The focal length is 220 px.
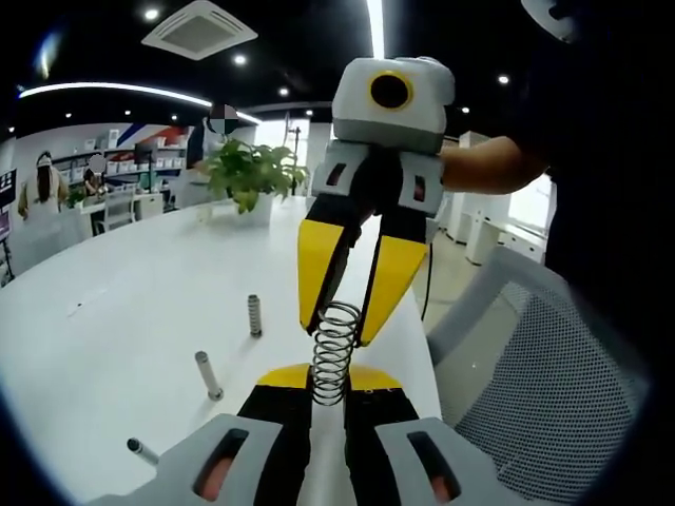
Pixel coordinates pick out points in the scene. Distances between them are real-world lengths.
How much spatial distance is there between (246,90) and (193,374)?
5.043 metres

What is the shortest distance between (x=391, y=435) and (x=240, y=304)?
31.5cm

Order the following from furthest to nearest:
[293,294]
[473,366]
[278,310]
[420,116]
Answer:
1. [293,294]
2. [278,310]
3. [473,366]
4. [420,116]

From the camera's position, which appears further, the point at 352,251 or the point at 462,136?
the point at 462,136

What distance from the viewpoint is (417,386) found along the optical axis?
20.3 centimetres

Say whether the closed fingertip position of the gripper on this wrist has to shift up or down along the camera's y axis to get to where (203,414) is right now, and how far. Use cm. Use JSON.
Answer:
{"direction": "down", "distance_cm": 8.0}

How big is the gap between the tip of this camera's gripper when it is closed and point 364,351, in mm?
152

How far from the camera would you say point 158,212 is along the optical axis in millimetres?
2260

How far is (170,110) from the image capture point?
3.081m

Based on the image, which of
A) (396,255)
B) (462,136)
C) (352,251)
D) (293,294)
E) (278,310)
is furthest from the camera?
(462,136)

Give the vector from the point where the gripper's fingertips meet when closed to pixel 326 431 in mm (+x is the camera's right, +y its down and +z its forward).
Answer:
(-10, 88, 36)

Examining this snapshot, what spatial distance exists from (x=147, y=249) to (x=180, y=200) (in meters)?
1.014

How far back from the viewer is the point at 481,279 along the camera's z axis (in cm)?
24.6

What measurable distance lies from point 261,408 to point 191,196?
158.1 cm

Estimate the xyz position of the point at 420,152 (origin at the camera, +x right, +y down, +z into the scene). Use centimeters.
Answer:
(6.0, -7.6, 13.4)

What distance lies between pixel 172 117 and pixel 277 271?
5650 millimetres

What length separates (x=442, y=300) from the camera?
6.851 feet

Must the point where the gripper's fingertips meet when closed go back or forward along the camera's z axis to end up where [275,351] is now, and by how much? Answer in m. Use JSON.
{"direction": "forward", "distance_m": 0.124}

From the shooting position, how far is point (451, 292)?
7.448 ft

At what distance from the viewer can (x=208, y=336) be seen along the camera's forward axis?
24.0 cm

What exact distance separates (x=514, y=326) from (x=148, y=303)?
0.523m

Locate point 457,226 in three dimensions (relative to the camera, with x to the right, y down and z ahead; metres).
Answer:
(2.582, -0.741, 4.149)

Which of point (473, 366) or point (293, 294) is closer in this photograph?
point (473, 366)

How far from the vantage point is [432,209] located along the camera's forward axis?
105 millimetres

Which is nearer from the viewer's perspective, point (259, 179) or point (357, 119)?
point (357, 119)

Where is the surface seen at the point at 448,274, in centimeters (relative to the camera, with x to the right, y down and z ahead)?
(156.0, 18.1, 276.1)

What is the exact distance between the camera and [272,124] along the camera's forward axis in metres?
4.405
